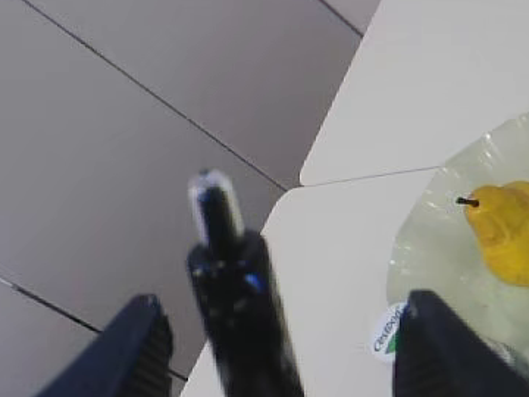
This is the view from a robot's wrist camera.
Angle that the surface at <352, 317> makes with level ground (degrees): 0
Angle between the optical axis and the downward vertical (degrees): 66
